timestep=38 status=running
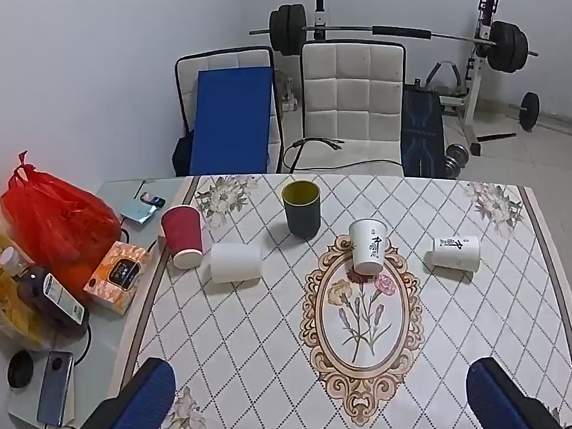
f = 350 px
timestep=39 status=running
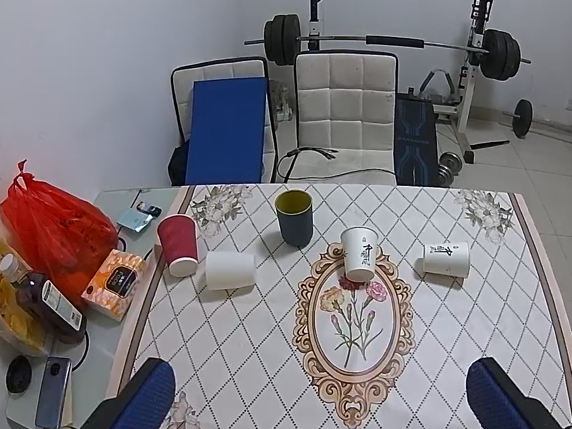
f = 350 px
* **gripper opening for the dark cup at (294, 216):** 6 centimetres
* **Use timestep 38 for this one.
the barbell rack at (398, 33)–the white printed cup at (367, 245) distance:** 161 centimetres
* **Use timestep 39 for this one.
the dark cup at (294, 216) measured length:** 11 centimetres
